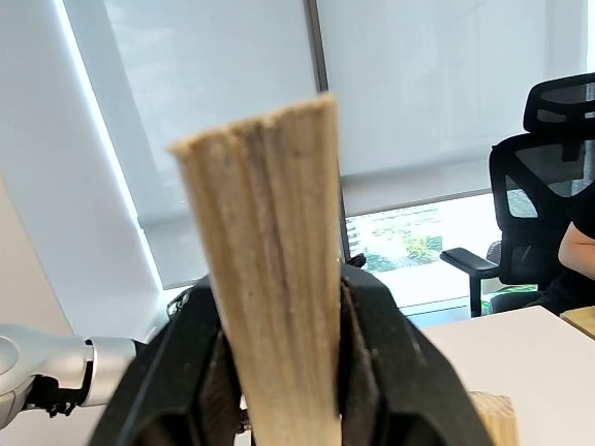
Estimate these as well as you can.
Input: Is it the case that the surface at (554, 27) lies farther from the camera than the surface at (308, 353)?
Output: yes
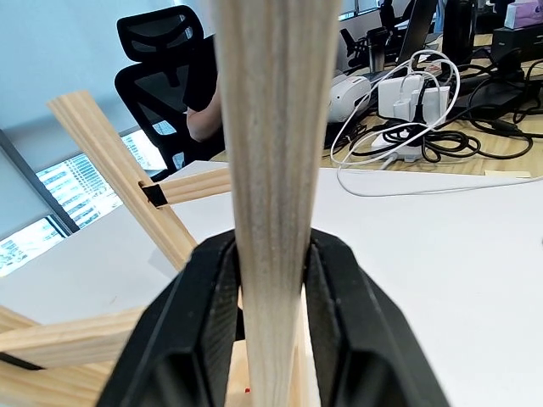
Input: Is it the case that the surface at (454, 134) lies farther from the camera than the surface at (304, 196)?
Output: yes
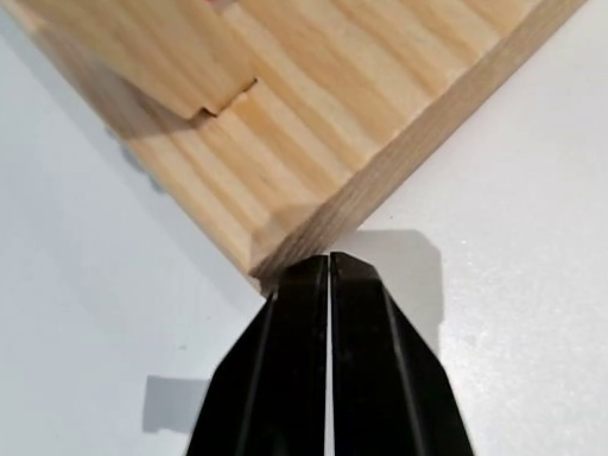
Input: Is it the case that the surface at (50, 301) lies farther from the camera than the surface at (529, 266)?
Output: yes
